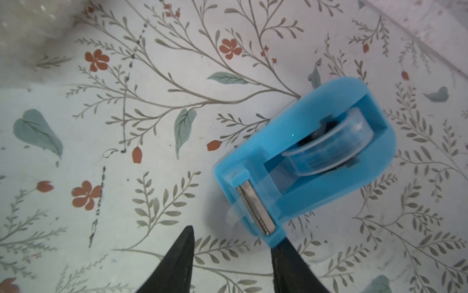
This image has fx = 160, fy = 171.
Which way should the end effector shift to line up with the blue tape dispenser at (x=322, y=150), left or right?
Right

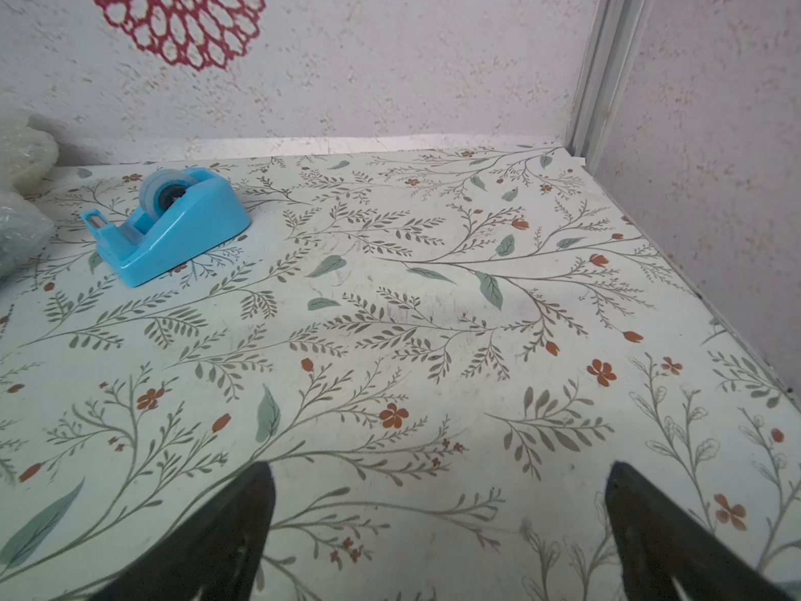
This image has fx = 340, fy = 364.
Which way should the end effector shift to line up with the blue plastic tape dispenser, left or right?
Left

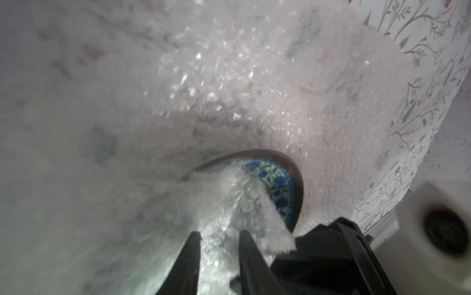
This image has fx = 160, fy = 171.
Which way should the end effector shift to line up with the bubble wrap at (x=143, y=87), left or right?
Left

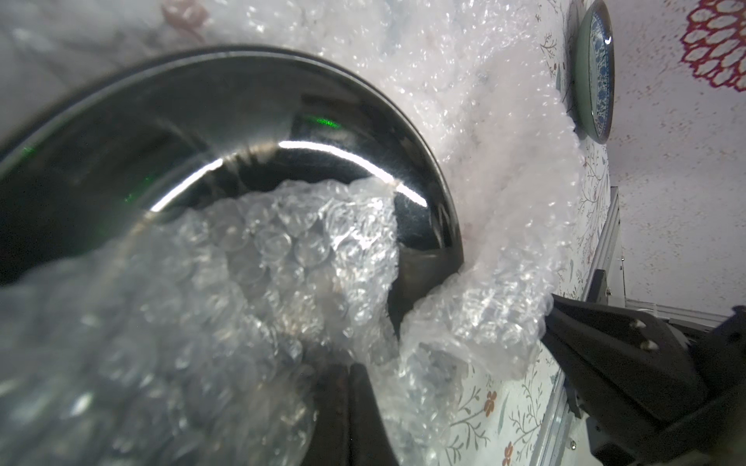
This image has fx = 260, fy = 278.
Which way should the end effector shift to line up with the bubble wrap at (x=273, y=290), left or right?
Left

